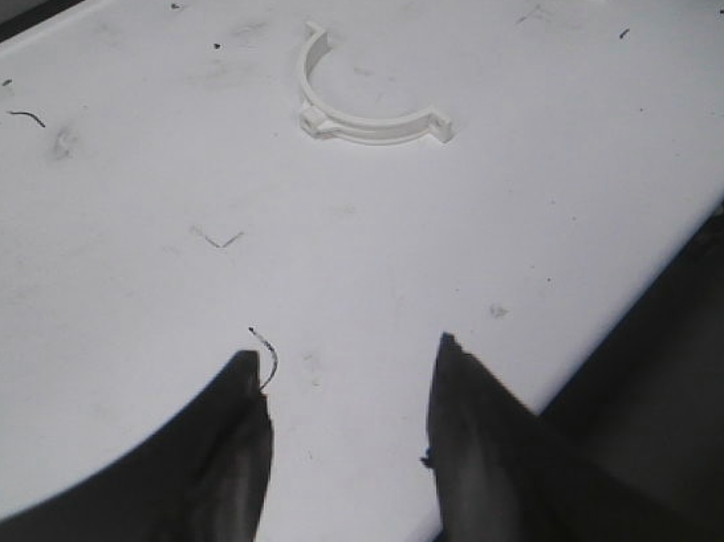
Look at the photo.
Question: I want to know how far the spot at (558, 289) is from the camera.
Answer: 40.3 cm.

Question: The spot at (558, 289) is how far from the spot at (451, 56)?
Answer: 22.1 cm.

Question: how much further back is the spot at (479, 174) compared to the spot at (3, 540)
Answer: 38.9 cm.

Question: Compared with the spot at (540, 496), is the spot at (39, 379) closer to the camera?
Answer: No.

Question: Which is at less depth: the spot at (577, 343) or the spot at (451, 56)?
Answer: The spot at (577, 343).

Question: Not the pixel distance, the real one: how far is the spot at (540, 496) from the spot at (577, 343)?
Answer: 32.7 cm.

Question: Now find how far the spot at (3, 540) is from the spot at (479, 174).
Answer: 41.7 cm.

